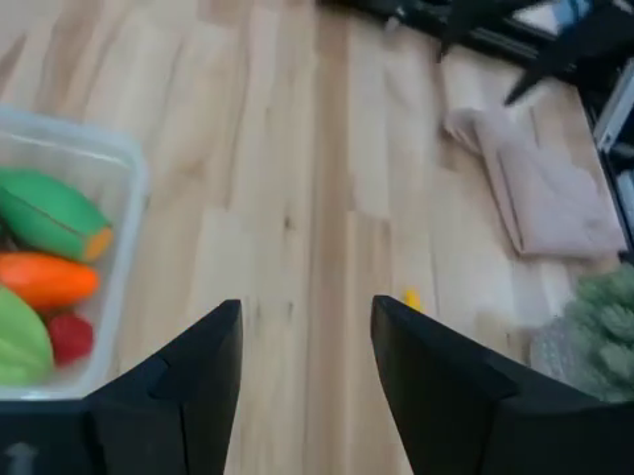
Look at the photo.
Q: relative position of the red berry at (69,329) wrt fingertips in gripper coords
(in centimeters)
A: Left: 12.8 cm, down: 8.1 cm, forward: 12.5 cm.
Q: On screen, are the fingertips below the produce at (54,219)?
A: Yes.
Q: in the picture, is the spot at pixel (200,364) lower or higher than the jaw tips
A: Lower.
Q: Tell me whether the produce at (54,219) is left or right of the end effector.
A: Left.
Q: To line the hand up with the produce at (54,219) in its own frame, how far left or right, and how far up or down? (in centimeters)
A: Left: 14.3 cm, down: 2.3 cm.
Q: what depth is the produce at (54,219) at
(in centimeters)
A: 26.8 cm.
